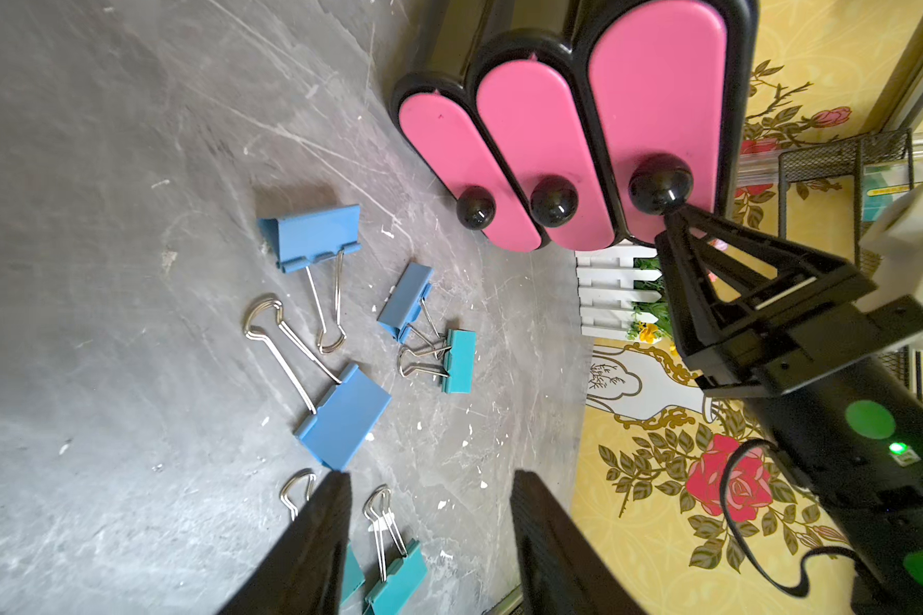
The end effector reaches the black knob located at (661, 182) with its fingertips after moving 12.9 cm to the right, 5.3 cm up and 13.3 cm forward.
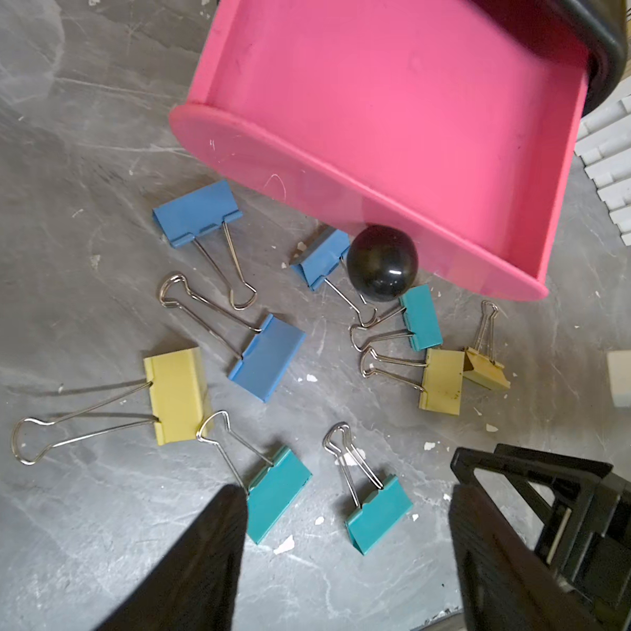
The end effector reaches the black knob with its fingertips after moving 1.7 cm to the right, 4.2 cm up and 7.3 cm forward.
